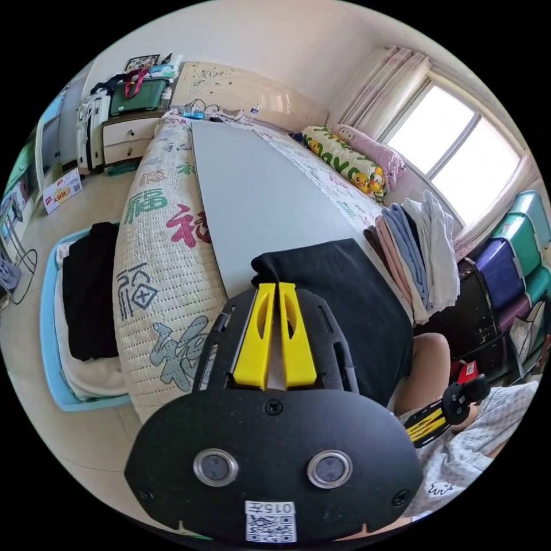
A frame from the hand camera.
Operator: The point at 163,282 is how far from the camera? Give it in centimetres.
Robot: Maybe 17.4 centimetres.
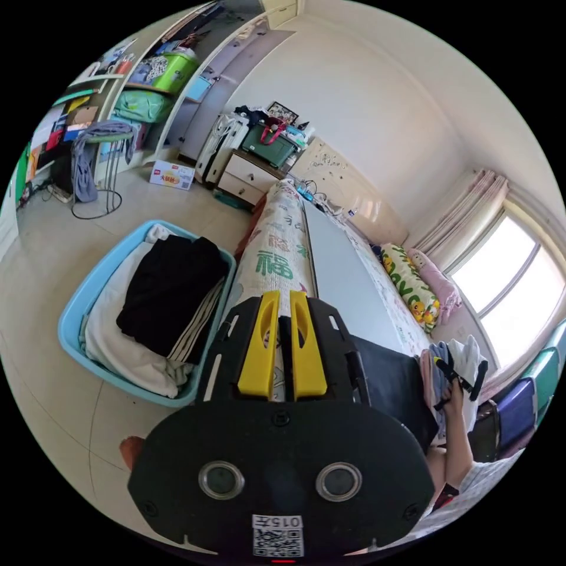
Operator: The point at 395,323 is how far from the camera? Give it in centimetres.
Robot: Maybe 67.4 centimetres.
